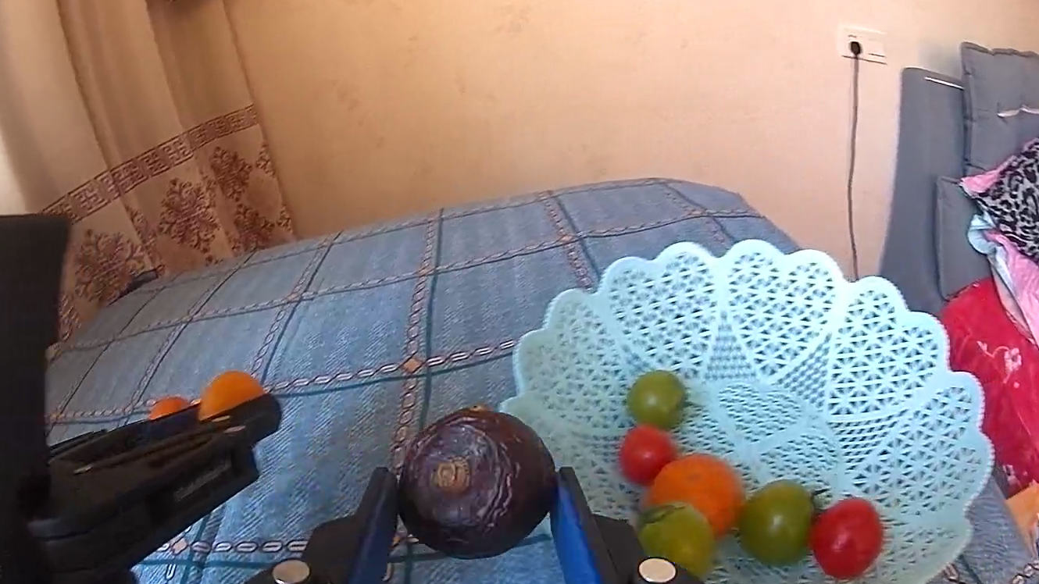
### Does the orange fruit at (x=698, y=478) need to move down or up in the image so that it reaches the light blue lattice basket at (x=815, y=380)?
up

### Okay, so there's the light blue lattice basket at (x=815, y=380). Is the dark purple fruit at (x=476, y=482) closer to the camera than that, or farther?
closer

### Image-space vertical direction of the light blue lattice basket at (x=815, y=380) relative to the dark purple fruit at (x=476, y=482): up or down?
up

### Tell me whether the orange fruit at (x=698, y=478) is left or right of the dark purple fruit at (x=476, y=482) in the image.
right

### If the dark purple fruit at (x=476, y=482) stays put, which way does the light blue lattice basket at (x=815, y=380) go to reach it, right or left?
left

